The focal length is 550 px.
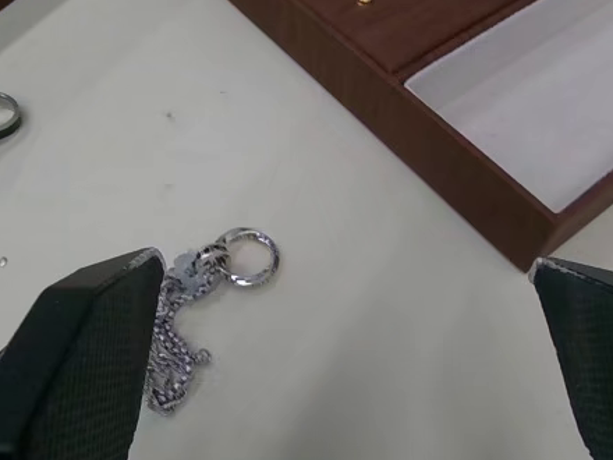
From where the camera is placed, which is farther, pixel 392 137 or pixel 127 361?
pixel 392 137

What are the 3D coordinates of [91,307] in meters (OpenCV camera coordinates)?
(-0.028, 0.010, 0.071)

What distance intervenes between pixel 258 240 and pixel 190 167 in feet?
0.13

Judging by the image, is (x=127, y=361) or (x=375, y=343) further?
(x=375, y=343)

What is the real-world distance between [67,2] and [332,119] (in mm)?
136

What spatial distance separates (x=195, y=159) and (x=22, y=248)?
62mm

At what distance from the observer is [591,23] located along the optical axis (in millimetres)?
205

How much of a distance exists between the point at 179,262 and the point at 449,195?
0.09 meters

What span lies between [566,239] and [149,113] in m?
0.15

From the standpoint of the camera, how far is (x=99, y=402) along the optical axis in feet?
0.23

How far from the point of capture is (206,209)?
0.18 m

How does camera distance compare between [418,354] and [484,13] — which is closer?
[418,354]

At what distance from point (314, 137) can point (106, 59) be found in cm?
9.4

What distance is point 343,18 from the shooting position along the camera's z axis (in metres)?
0.18

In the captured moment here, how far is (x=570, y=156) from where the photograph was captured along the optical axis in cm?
17.4

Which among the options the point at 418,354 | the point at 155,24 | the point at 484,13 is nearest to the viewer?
the point at 418,354

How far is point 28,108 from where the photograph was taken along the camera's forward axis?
0.667 ft

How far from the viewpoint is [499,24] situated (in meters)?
0.17

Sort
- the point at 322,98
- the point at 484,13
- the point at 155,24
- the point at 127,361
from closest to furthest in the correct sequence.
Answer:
the point at 127,361 < the point at 484,13 < the point at 322,98 < the point at 155,24

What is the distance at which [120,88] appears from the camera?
0.678 ft

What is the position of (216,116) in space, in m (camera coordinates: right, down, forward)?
(-0.033, -0.041, 0.197)

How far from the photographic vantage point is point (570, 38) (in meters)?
0.20

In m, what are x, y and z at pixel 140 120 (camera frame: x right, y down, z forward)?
(-0.061, -0.040, 0.198)
